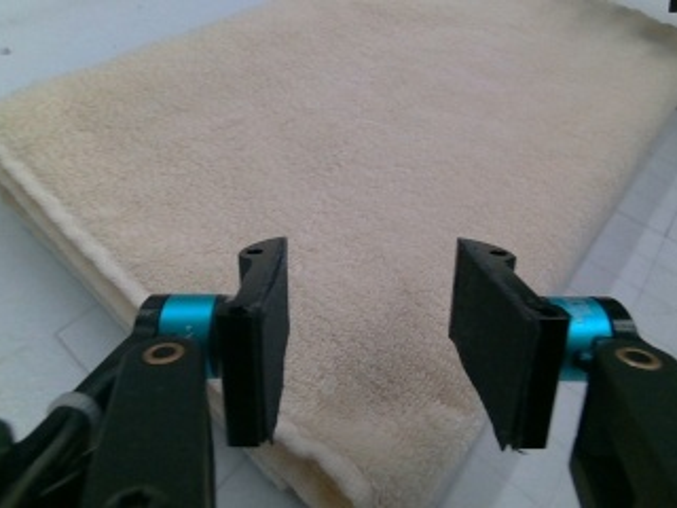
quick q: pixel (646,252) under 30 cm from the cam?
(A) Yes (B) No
A
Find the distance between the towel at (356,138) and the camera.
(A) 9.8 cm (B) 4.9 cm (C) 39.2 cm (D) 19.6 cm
D
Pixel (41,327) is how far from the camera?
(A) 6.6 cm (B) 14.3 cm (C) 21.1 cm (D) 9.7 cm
B
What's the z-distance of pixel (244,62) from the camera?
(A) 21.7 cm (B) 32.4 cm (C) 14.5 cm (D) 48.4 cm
A
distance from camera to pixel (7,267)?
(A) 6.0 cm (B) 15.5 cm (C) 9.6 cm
B
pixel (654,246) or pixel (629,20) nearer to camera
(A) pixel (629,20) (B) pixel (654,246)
B
